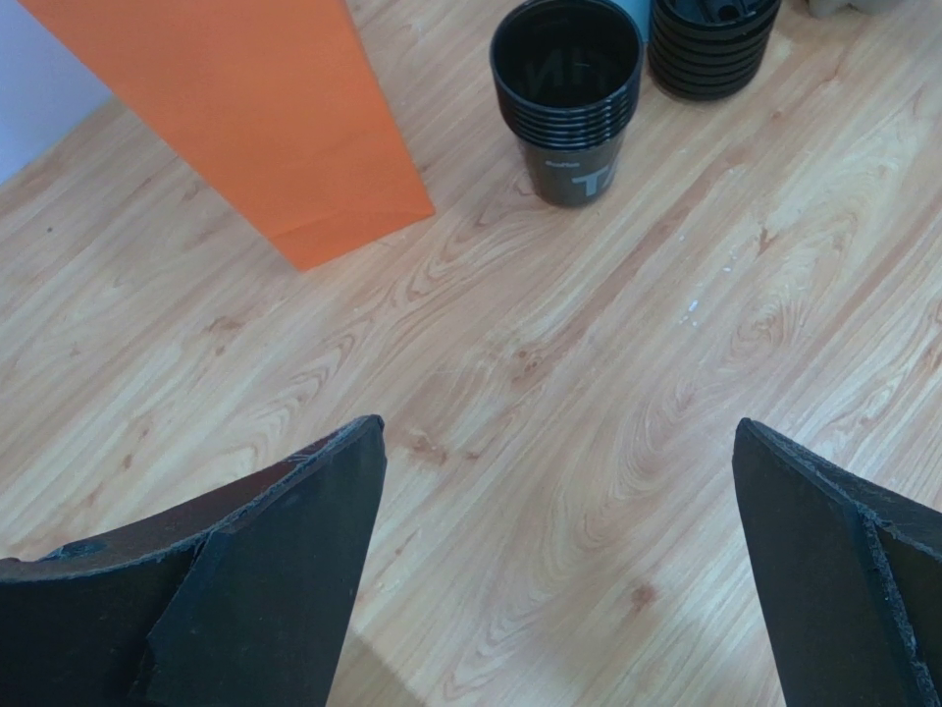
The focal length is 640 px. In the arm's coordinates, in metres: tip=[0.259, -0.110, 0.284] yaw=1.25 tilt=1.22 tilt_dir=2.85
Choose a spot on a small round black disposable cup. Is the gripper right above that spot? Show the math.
Small round black disposable cup: at (566, 45)
Spot straight below the gripper: (594, 533)
Gap right in the image ~ -0.011 m
Gap up in the image ~ 0.298 m
Image right, in the arm's axes = (cos(yaw), sin(yaw)) = (cos(1.25), sin(1.25)) = (0.315, 0.949)
Image up, in the arm's axes = (-sin(yaw), cos(yaw)) = (-0.949, 0.315)
Move = gap right * image right + gap up * image up = -0.011 * (0.315, 0.949) + 0.298 * (-0.949, 0.315) = (-0.286, 0.083) m
New position = tip + move = (0.259, -0.110) + (-0.286, 0.083) = (-0.027, -0.027) m
Length of the move = sqrt((-0.286)**2 + 0.083**2) = 0.298 m
Lined up (within 0.02 m)? 0.298 >= 0.02, so no
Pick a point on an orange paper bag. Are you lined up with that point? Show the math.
Orange paper bag: at (243, 77)
Spot straight below the gripper: (594, 533)
Gap right in the image ~ -0.166 m
Gap up in the image ~ 0.204 m
Image right, in the arm's axes = (cos(yaw), sin(yaw)) = (cos(1.25), sin(1.25)) = (0.315, 0.949)
Image up, in the arm's axes = (-sin(yaw), cos(yaw)) = (-0.949, 0.315)
Move = gap right * image right + gap up * image up = -0.166 * (0.315, 0.949) + 0.204 * (-0.949, 0.315) = (-0.246, -0.093) m
New position = tip + move = (0.259, -0.110) + (-0.246, -0.093) = (0.013, -0.203) m
Length of the move = sqrt((-0.246)**2 + (-0.093)**2) = 0.263 m
Lined up (within 0.02 m)? 0.263 >= 0.02, so no
